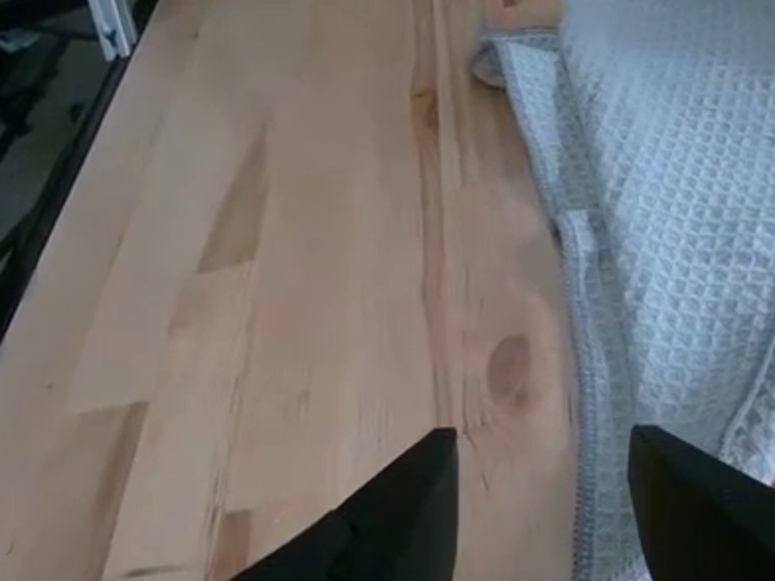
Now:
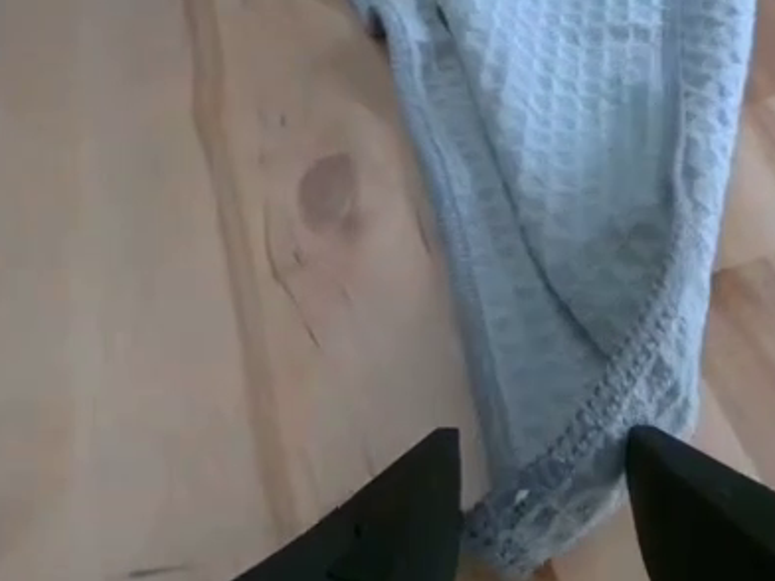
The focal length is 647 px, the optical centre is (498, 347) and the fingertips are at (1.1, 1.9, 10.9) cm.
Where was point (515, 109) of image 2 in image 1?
[646, 326]
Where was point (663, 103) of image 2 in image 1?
[765, 336]
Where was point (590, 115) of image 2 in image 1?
[705, 334]
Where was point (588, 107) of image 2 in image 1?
[704, 327]
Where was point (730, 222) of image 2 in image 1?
out of view
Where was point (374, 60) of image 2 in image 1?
[553, 257]
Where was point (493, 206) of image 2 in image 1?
[620, 399]
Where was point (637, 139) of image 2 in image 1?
[739, 365]
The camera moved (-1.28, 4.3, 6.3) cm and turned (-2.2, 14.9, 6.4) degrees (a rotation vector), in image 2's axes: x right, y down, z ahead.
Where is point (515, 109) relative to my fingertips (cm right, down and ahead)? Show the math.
Same point in image 1: (646, 326)
Lens distortion: small
Without the rotation = (646, 326) rotated by (2.2, -14.9, -6.4) degrees = (471, 295)
Parallax in y = 295 - 109 = 186 px
Pixels from centre = 295 - 347 = -52 px
Depth = (focal length × move down - pixels from centre × move ahead) / parallax = (647 × 4.3 - (-52) × 6.3) / 186 = (2782.1 - (-327.6)) / 186 = 3109.7 / 186 = 16.7 cm
Right of the camera = (x - centre x) × depth / focal length = (515 - 498) × 16.7 / 647 = 0.4 cm
Down from the camera = (y - centre y) × depth / focal length = (109 - 347) × 16.7 / 647 = -6.1 cm
From the fingertips = (right, down, depth) - fingertips = (0.4, -6.1, 16.7) - (1.1, 1.9, 10.9) = (-0.7, -8.0, 5.8) cm
Is that point where the fingertips would close? no
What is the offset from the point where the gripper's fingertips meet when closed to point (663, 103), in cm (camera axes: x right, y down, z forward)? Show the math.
Same point in image 1: (765, 336)
Lens distortion: small
Without the rotation = (765, 336) rotated by (2.2, -14.9, -6.4) degrees = (580, 294)
Parallax in y = 294 - 103 = 191 px
Pixels from centre = 294 - 347 = -53 px
Depth = (focal length × move down - pixels from centre × move ahead) / parallax = (647 × 4.3 - (-53) × 6.3) / 191 = (2782.1 - (-333.9)) / 191 = 3116 / 191 = 16.3 cm
Right of the camera = (x - centre x) × depth / focal length = (663 - 498) × 16.3 / 647 = 4.2 cm
Down from the camera = (y - centre y) × depth / focal length = (103 - 347) × 16.3 / 647 = -6.1 cm
From the fingertips = (right, down, depth) - fingertips = (4.2, -6.1, 16.3) - (1.1, 1.9, 10.9) = (3.1, -8.0, 5.4) cm
Is that point where the fingertips would close? no
